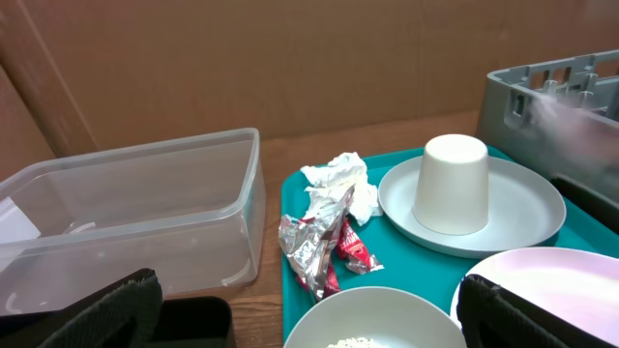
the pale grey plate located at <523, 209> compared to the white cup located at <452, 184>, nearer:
the white cup
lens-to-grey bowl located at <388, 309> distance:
0.23 m
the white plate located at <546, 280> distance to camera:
0.25 m
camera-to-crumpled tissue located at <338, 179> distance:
0.37 m
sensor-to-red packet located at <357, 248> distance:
0.31 m
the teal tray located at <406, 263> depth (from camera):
0.30 m
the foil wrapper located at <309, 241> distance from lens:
0.29 m
